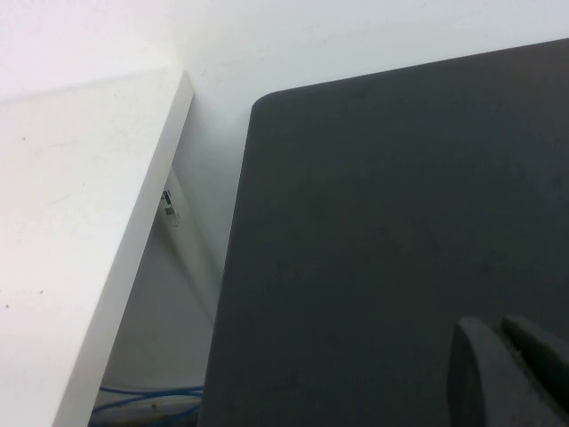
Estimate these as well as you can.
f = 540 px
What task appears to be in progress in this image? No specific task is evident, as the gripper is not visibly holding anything.
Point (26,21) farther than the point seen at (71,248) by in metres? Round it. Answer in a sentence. Point (26,21) sits 0.19 m further back.
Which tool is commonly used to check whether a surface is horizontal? A spirit level.
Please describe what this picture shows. The picture shows a flat white surface and a flat dark surface with a rounded corner, separated by a gap in which blue cables are visible, with a pale wall behind them and part of a dark gripper at the lower right.
